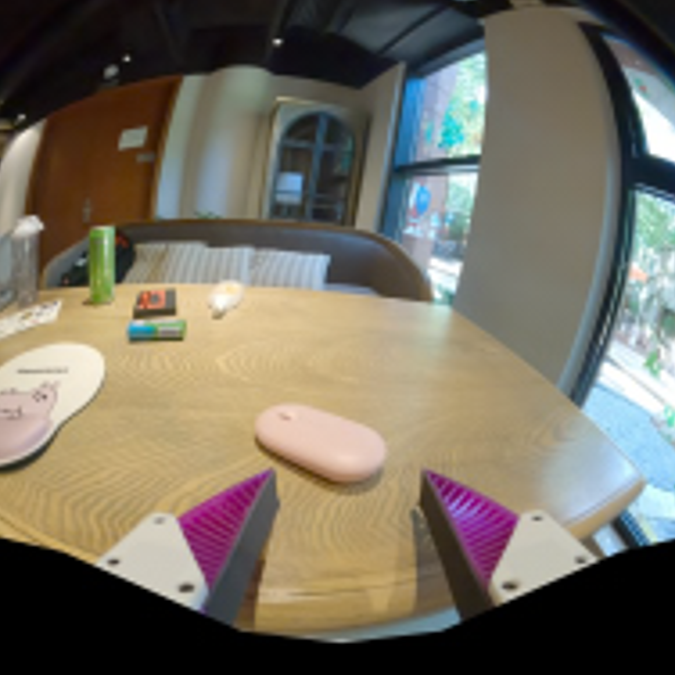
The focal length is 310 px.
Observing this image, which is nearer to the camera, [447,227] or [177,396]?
[177,396]

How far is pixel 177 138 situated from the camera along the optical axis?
2.217 m

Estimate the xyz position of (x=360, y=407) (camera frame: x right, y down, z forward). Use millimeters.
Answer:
(23, 68, 303)

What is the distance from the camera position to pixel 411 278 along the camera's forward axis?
4.156 ft

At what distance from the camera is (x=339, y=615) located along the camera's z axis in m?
0.114

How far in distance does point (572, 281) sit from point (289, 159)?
7.662ft

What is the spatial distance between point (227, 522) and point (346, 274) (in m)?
1.492

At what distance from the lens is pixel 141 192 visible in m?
2.381

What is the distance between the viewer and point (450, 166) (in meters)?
1.535

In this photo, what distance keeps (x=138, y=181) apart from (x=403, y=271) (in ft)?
9.083

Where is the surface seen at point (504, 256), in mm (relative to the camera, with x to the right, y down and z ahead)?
(634, -319, 1053)

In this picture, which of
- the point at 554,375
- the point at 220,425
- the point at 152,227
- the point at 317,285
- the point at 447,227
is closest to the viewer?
the point at 220,425

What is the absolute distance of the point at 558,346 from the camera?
2.705 ft

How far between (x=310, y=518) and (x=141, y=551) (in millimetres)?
128

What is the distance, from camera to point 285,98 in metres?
2.037

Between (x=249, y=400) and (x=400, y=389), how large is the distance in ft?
0.546

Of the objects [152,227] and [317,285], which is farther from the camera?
[152,227]

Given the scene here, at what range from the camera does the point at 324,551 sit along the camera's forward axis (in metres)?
0.154

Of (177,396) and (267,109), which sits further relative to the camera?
(267,109)

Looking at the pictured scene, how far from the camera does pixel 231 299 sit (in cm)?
51.3

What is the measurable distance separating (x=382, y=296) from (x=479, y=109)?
4.248ft

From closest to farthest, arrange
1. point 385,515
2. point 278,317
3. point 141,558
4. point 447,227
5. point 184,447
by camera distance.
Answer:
1. point 141,558
2. point 385,515
3. point 184,447
4. point 278,317
5. point 447,227

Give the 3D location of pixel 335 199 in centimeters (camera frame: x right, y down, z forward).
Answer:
(-1.9, -124.5, 263.3)
